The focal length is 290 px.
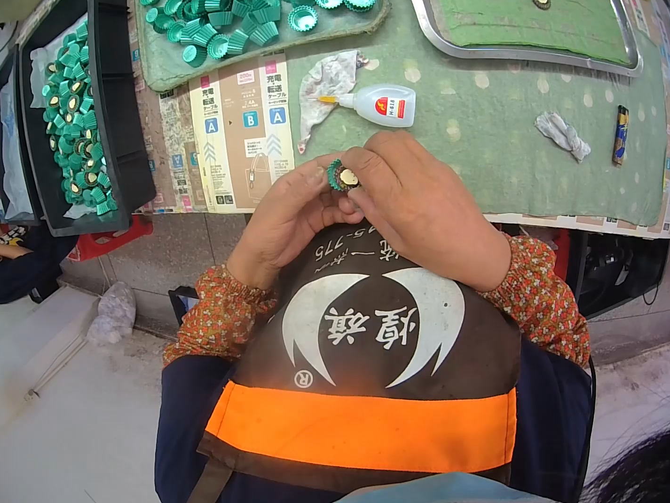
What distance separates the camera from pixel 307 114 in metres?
0.30

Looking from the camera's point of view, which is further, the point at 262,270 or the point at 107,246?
the point at 107,246

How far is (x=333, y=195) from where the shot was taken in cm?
32.1

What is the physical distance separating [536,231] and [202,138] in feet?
4.27

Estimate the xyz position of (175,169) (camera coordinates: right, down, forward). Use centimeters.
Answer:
(-23.4, -12.1, 37.0)

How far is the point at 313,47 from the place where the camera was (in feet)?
0.88

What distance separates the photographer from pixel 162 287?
5.338 feet

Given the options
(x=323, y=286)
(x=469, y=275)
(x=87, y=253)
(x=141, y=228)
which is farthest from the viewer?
(x=141, y=228)

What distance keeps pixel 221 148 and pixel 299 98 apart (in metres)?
0.13

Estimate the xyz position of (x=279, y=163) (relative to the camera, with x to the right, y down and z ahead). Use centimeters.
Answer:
(-6.7, -10.8, 33.8)

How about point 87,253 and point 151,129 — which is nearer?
point 151,129

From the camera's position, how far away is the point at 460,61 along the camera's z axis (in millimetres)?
245

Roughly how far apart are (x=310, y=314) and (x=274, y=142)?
0.21 meters

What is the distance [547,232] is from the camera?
102.5 centimetres

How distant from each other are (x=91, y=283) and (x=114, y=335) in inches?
31.56

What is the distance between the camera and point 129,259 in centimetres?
157.3

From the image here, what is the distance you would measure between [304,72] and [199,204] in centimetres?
24.2

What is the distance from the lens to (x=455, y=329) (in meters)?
0.21

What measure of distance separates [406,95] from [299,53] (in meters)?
0.13

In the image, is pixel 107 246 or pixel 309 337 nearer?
pixel 309 337

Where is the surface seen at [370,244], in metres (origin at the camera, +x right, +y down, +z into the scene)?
(0.036, -0.007, 0.292)

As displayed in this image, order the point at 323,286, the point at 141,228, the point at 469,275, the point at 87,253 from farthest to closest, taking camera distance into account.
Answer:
1. the point at 141,228
2. the point at 87,253
3. the point at 323,286
4. the point at 469,275

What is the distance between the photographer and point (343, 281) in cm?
27.7
